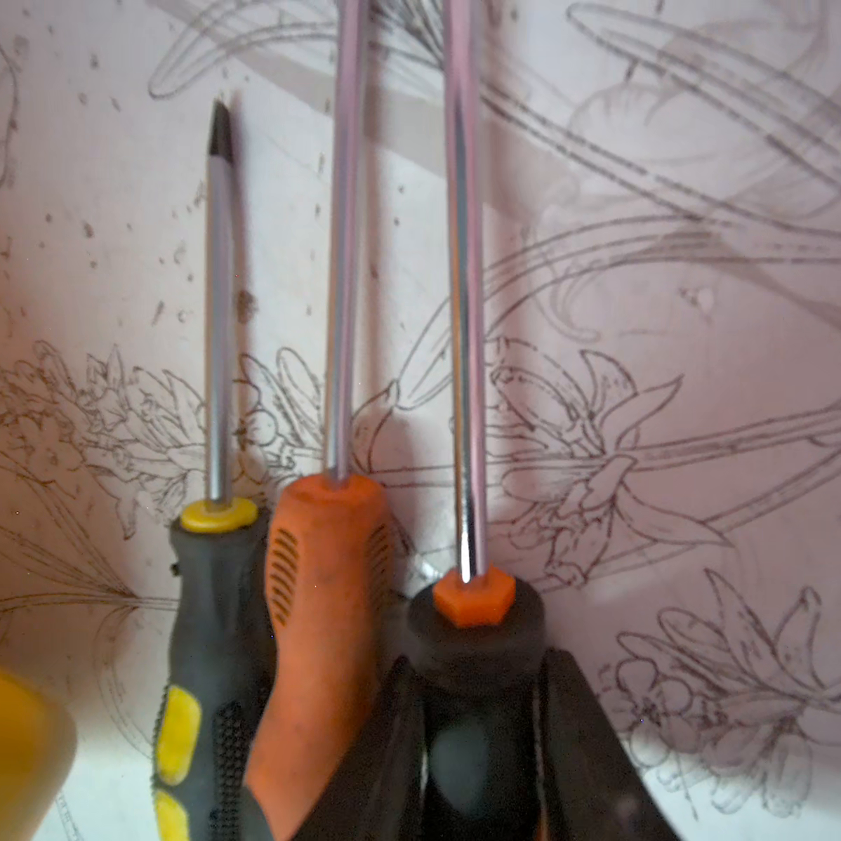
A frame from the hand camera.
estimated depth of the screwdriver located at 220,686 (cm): 9.9
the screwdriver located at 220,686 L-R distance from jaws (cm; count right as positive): -5.5
